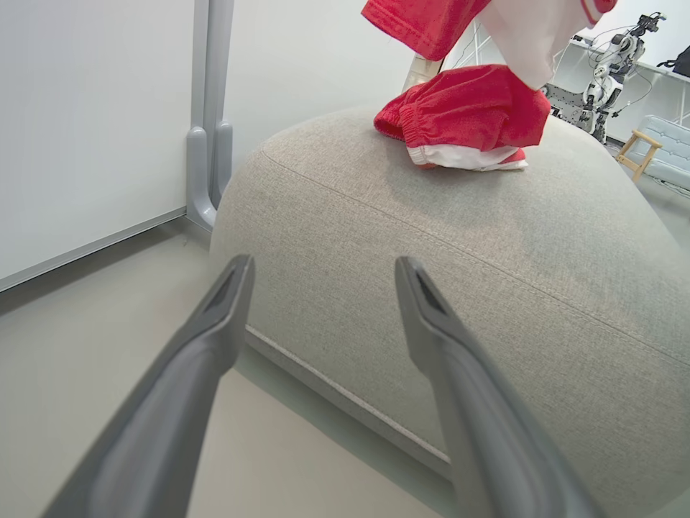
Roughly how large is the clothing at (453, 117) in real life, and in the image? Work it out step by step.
Actual span ≈ 17.2 cm
Endpoints: (375, 117), (546, 117)
Apparent span = 546 − 375 = 171 px
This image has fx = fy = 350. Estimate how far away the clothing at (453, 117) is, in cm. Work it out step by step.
Depth = focal length × actual span ÷ apparent span = 350 × 17.2 ÷ 171 = 35.2 cm
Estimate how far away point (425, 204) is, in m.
0.34
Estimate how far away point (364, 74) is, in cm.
106.8
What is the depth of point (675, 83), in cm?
268.9
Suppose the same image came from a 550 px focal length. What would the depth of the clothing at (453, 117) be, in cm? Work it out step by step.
Depth = focal length × actual span ÷ apparent span = 550 × 17.2 ÷ 171 = 55.3 cm
